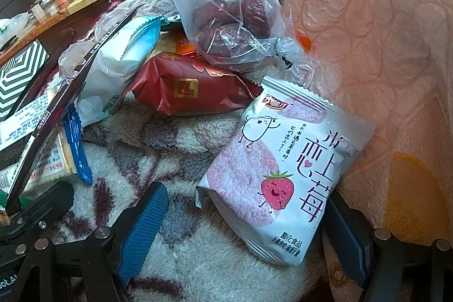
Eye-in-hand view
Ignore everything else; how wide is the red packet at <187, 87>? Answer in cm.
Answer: 2.7 cm
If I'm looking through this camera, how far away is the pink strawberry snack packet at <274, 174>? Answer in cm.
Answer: 9.4 cm
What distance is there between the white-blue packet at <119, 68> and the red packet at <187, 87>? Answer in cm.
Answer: 3.7 cm
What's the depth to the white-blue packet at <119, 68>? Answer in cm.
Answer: 10.2 cm
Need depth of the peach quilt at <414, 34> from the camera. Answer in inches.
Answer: 3.2 in
